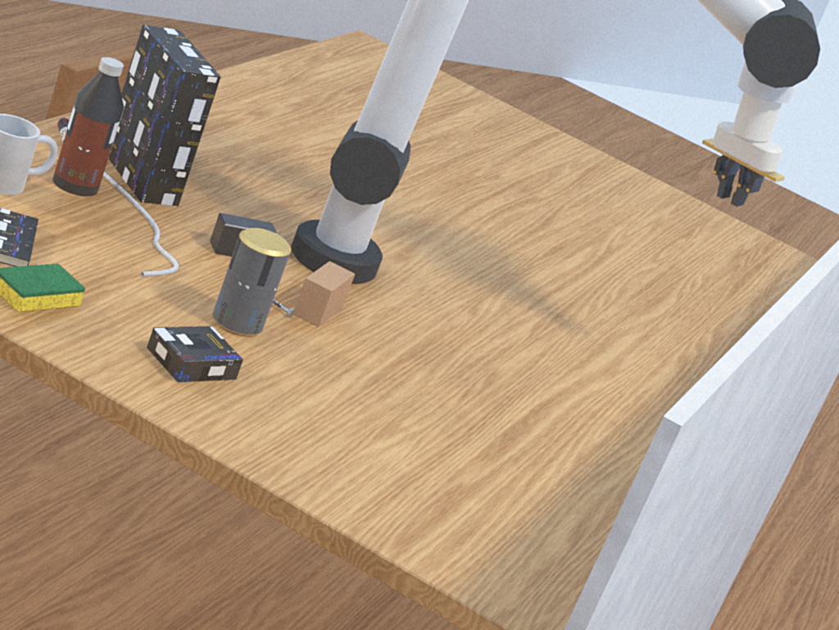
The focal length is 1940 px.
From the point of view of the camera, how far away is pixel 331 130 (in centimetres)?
316.0

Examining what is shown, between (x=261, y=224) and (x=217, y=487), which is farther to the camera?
(x=217, y=487)

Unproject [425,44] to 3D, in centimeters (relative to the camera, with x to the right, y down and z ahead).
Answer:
(0.8, -35.1, 252.6)

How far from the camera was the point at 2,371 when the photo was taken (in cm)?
382.4

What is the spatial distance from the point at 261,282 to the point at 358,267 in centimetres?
29.5

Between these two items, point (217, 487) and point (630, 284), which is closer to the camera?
point (630, 284)

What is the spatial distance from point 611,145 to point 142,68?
3.950 meters

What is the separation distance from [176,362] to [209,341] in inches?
2.56

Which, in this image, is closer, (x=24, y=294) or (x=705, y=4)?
(x=24, y=294)

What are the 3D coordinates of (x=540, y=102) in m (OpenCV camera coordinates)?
(0.413, -0.726, 6.624)

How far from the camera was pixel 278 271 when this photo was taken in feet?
7.790

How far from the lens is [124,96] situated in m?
2.707

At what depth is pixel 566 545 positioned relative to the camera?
222.7 cm

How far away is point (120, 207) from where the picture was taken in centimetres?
261.1

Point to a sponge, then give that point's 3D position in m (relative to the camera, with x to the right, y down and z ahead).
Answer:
[39,287], at (-0.445, -0.032, 2.275)

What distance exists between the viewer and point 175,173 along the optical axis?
2.650m

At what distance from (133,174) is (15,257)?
35.4 centimetres

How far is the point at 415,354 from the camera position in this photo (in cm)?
253.0
